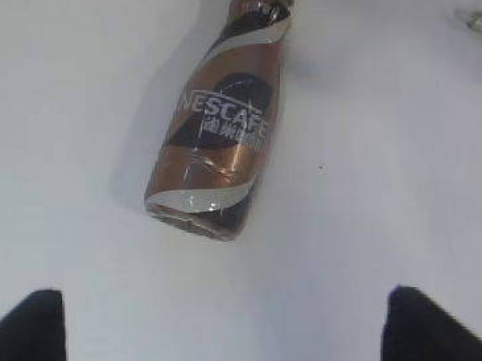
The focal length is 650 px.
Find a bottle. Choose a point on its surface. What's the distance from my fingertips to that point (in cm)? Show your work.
Where the fingertips would meet: pixel (226, 334), depth: about 12.0 cm
Bottle: pixel (207, 171), depth: about 33.8 cm
Forward = object depth - fingertip depth = 33.8 - 12.0 = 21.8 cm
Right of the fingertips: about -0.5 cm
Down from the fingertips: about -2.7 cm
Distance = sqrt(forward^2 + right^2 + down^2) = sqrt(21.8^2 + (-0.5)^2 + (-2.7)^2) = 22.0 cm
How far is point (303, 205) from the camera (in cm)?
40.1
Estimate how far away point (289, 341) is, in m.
0.388
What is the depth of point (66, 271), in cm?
38.4
